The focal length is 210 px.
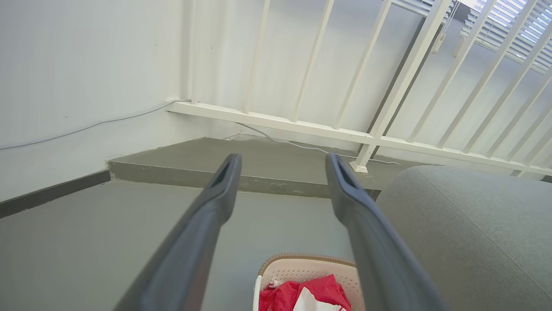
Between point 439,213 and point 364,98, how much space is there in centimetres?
72.9

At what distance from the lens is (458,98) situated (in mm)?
984

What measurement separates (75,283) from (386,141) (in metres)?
1.125

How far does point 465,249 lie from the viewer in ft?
1.408

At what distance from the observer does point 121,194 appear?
0.658 m

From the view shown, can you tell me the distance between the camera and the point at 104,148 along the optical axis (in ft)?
2.079

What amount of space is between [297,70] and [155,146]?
687 mm

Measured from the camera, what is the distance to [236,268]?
0.553 metres

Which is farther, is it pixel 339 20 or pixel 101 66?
pixel 339 20

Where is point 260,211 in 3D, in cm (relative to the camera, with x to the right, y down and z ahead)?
(-5.5, 21.9, 74.3)

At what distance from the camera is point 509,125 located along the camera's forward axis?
3.329 feet

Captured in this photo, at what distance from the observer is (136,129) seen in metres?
0.686

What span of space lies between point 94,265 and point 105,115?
39.6 cm

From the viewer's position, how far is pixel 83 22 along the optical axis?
458 millimetres

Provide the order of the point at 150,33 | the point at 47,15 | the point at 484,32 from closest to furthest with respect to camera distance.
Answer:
the point at 47,15
the point at 150,33
the point at 484,32

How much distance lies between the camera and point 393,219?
2.016ft

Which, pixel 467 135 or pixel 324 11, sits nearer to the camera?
pixel 324 11

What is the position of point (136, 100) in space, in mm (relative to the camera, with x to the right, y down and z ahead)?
(-432, -148, 639)

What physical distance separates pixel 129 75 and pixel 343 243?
844 mm

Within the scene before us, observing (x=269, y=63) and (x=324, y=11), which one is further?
(x=269, y=63)

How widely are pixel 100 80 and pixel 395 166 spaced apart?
131.9 centimetres

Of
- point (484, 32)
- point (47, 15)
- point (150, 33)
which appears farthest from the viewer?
point (484, 32)

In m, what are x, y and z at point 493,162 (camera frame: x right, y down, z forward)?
(1.219, 0.077, 1.122)
